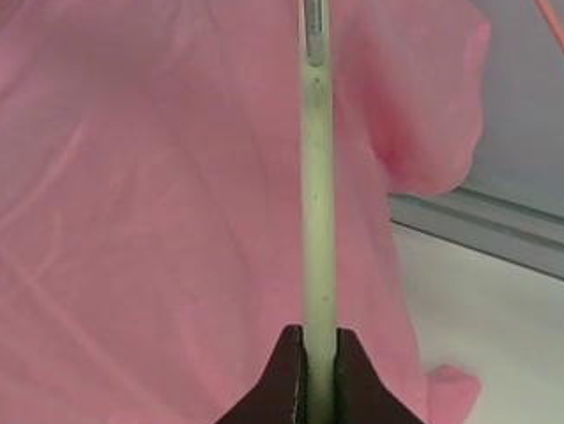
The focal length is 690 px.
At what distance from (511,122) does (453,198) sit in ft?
0.351

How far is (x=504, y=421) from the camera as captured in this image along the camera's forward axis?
0.499 m

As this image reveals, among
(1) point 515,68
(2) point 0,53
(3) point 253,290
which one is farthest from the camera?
(1) point 515,68

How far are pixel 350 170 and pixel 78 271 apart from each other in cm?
15.0

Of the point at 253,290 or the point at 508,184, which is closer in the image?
the point at 253,290

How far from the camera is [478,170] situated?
633mm

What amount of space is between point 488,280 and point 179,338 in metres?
0.309

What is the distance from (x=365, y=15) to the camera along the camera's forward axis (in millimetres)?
329

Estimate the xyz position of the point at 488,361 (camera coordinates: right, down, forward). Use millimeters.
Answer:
(162, 117, 527)

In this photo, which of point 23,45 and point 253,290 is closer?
point 23,45

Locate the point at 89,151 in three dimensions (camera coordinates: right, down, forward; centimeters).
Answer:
(-7.6, -2.4, 28.2)

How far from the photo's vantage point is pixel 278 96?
12.89 inches

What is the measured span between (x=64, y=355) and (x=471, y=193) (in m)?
0.435

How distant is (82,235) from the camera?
0.296m

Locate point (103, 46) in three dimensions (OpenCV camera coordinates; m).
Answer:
(-0.066, -0.062, 0.268)

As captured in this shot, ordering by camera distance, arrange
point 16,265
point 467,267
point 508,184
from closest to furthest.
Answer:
point 16,265 < point 467,267 < point 508,184

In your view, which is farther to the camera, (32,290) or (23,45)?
(32,290)

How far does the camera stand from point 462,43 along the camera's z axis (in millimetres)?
421

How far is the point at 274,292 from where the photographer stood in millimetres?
383

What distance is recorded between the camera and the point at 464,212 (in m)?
0.623

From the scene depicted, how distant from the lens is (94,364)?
0.321 m

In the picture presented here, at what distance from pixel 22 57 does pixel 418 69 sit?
0.693ft

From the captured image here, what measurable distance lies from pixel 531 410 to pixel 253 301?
255 mm
